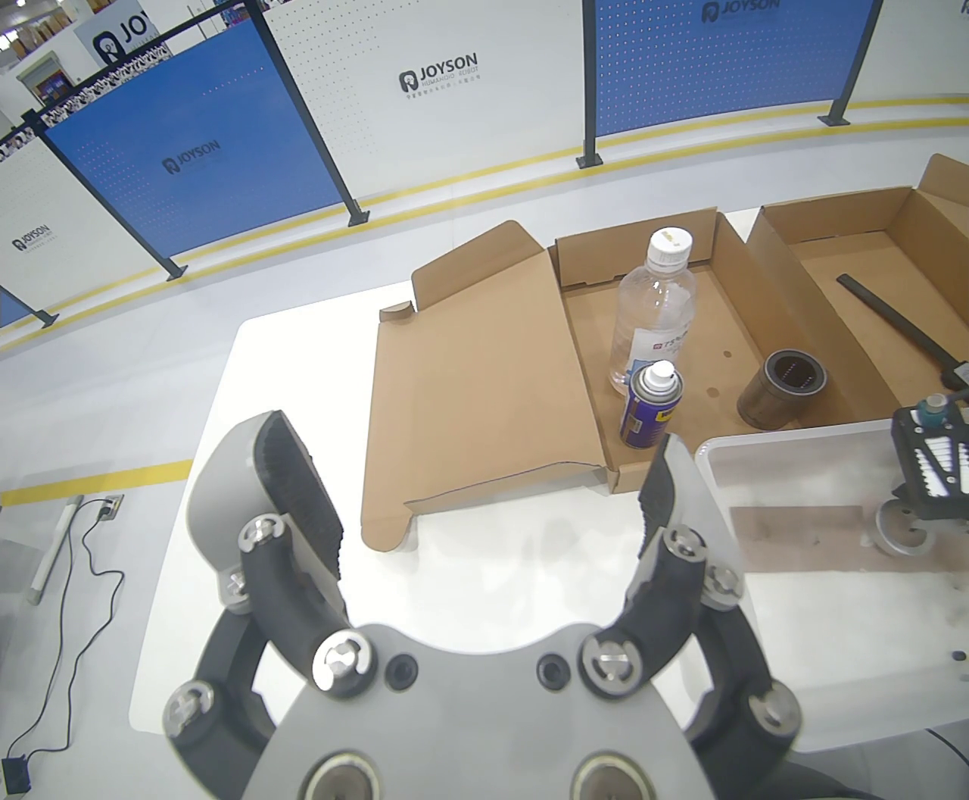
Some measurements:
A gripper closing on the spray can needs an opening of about 4.0 centimeters.
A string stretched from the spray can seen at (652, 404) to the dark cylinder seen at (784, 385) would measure 12.3 centimeters.
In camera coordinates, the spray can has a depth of 30.7 centimeters.
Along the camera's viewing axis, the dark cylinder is 30.8 centimeters out.
